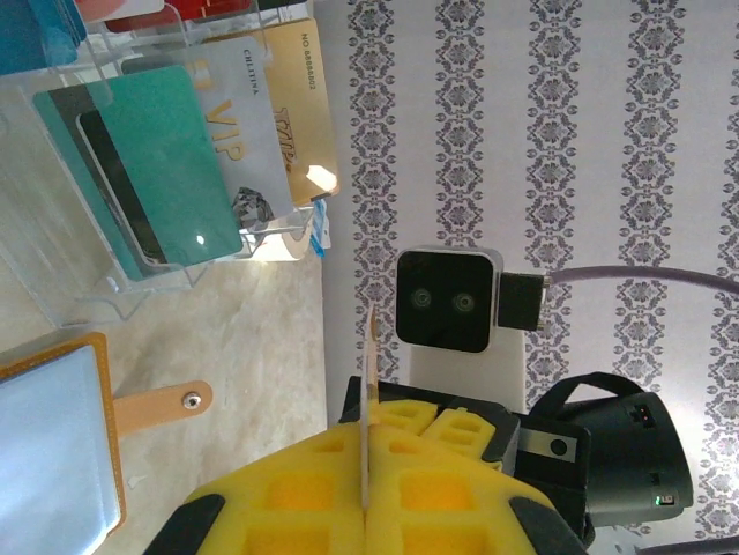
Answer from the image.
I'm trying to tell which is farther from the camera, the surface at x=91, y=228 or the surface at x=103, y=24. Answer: the surface at x=91, y=228
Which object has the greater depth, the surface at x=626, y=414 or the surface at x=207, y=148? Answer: the surface at x=626, y=414
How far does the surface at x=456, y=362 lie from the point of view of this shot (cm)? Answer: 19.7 centimetres
